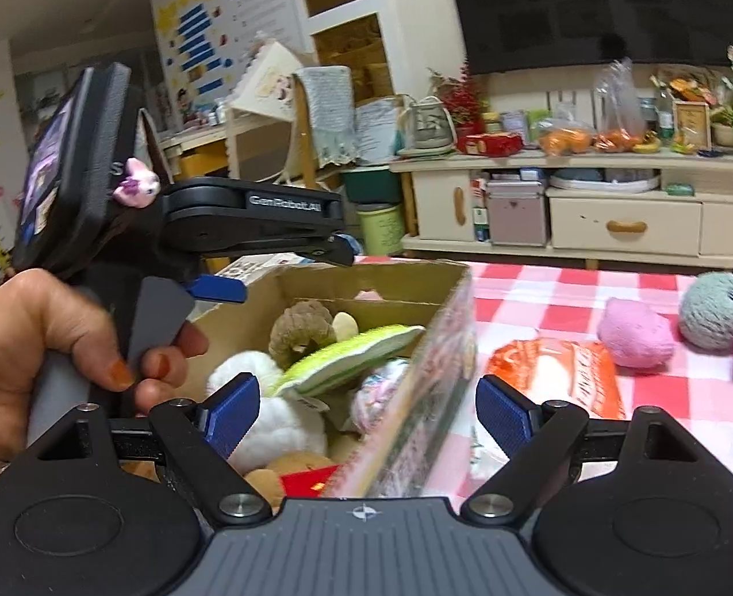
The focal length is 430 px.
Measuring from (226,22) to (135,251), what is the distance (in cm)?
262.3

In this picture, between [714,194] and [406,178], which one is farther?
[406,178]

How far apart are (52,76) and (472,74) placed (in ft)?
13.329

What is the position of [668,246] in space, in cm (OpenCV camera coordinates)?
(97.4, -15.5, 112.3)

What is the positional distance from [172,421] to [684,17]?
5.573 feet

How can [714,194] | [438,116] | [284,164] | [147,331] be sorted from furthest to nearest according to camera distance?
1. [284,164]
2. [438,116]
3. [714,194]
4. [147,331]

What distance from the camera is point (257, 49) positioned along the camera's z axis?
69.15 inches

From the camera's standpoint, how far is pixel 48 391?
0.126 m

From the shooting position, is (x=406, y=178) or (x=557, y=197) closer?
(x=557, y=197)

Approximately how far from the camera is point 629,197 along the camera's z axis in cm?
114.4

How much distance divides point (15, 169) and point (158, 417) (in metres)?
3.708

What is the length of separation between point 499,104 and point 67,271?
1.696 metres

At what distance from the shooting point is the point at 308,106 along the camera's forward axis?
1.498 metres

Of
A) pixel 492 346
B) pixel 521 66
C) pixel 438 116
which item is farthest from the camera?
pixel 438 116

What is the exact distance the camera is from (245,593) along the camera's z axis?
43mm

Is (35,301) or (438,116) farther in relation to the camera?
(438,116)

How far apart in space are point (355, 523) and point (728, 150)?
156.3 cm

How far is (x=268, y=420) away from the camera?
0.933ft

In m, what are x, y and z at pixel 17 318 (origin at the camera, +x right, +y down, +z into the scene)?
(-0.120, 0.009, 0.111)

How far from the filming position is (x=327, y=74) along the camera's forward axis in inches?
61.98

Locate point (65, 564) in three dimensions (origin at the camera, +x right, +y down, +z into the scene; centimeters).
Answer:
(-4.1, 3.7, 3.8)

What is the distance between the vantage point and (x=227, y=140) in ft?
4.947

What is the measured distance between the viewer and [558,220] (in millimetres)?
1313
